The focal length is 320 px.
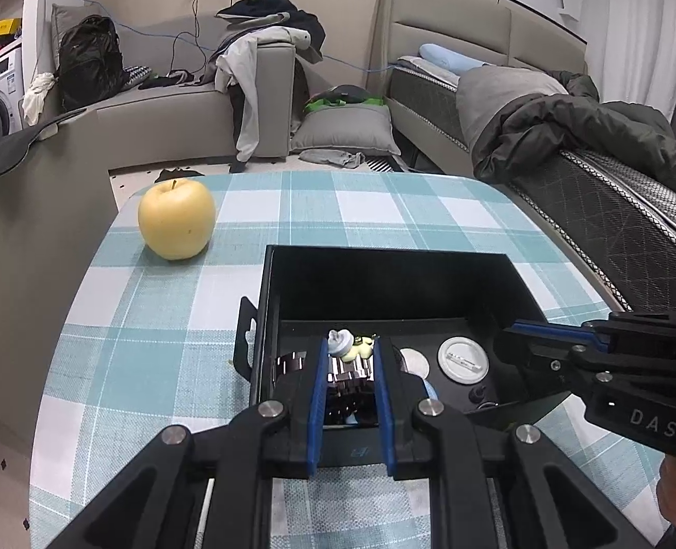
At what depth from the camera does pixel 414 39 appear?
4.600ft

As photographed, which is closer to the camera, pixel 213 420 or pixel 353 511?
pixel 353 511

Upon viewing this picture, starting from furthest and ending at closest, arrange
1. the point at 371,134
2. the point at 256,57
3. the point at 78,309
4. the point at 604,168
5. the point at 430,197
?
the point at 371,134
the point at 256,57
the point at 604,168
the point at 430,197
the point at 78,309

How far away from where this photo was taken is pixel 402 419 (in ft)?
0.247

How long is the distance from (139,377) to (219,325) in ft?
0.250

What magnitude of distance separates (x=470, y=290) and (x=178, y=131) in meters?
1.263

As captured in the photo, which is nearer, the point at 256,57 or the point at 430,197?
the point at 430,197

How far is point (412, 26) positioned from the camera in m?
1.358

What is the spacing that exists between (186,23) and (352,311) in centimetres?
175.3

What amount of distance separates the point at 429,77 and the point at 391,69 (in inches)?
17.94

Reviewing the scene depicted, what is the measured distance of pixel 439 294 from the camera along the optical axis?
235 millimetres

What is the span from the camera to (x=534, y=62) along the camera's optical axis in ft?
5.005

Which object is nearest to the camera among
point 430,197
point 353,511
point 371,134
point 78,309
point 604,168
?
point 353,511

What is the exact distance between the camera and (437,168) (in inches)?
46.96

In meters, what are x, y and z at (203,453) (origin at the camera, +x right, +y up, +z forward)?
(-0.035, -0.046, 0.066)

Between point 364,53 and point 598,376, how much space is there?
197.3cm

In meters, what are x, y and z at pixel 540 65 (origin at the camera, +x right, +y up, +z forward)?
(1.425, 1.484, 1.539)

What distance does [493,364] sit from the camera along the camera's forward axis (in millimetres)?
217

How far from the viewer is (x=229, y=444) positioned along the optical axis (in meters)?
0.065

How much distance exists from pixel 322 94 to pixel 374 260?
1604mm

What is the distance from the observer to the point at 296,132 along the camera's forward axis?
136.0cm

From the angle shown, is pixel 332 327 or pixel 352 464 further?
pixel 332 327

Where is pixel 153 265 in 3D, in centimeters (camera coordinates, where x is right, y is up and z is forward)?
(-17.9, 0.8, 27.0)
